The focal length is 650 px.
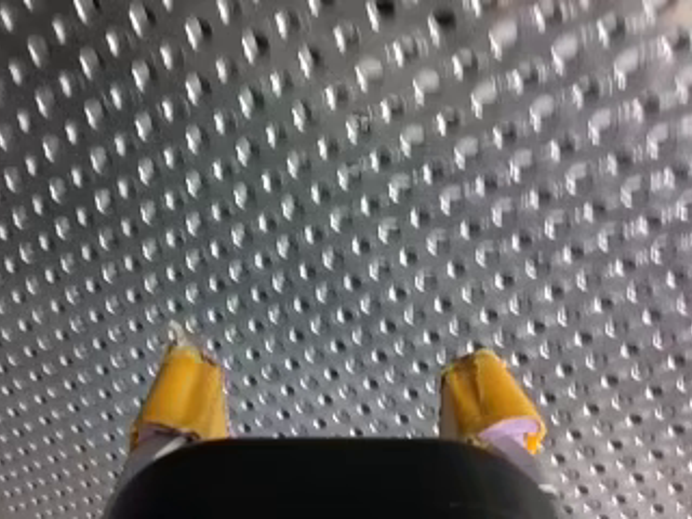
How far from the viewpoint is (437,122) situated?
0.231m

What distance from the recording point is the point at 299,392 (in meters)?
0.332

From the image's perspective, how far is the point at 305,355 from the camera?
314 millimetres

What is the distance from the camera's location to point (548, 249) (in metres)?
0.256

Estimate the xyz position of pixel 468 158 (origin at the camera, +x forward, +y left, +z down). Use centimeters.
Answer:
(23.8, -4.4, -3.6)

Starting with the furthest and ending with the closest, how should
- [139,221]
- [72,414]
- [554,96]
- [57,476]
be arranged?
1. [57,476]
2. [72,414]
3. [139,221]
4. [554,96]

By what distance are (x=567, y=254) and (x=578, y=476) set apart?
142mm

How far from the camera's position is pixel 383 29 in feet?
0.706

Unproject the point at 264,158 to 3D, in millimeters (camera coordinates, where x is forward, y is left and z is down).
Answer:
(251, 31, -39)

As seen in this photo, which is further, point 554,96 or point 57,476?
point 57,476

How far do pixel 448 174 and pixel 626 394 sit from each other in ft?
0.451

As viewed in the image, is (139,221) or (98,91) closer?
(98,91)

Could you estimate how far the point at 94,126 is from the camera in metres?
0.254

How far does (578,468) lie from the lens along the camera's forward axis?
0.332 metres

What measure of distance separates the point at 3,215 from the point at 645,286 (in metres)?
0.275

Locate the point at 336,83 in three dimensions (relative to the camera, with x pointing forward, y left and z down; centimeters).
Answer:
(22.8, 0.3, -6.1)

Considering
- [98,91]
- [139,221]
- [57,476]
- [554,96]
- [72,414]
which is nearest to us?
[554,96]

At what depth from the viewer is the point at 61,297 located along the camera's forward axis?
31.6cm

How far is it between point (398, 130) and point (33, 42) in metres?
0.137

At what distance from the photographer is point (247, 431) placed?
35.9 cm

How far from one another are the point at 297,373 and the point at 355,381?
2.9cm

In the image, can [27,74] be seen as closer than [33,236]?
Yes

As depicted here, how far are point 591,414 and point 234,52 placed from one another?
0.224 m
